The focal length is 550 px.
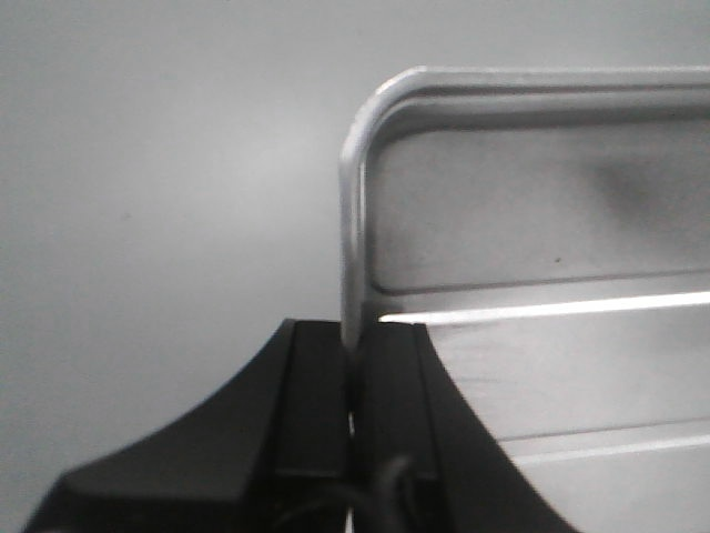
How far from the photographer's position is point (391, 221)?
150 millimetres

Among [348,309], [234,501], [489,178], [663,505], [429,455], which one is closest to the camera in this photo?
[234,501]

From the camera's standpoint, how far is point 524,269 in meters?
0.17

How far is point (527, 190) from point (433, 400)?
0.09 m

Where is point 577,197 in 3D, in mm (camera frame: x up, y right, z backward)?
(13, 69, -161)

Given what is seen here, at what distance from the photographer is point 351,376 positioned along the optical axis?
0.349 ft

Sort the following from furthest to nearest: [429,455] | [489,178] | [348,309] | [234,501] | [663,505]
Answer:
[663,505] > [489,178] > [348,309] > [429,455] > [234,501]

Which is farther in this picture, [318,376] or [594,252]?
[594,252]

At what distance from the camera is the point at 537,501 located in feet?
0.22

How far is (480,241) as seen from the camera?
0.16 metres

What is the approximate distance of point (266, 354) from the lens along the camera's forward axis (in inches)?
4.04

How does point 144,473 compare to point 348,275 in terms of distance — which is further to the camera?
point 348,275

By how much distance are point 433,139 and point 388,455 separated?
0.09 m

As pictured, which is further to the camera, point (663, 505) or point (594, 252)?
point (663, 505)

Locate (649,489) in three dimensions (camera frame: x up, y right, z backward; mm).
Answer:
(-98, 122, -218)

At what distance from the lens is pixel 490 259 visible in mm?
163

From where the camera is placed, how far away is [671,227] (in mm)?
172

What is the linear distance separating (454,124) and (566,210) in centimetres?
4.6

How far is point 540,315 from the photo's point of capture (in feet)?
0.57

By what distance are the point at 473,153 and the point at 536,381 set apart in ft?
0.28

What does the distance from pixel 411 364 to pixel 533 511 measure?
0.129 ft

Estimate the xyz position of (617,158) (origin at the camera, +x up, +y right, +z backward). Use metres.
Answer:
(0.024, 0.079, -0.159)

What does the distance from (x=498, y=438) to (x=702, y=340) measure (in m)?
0.08
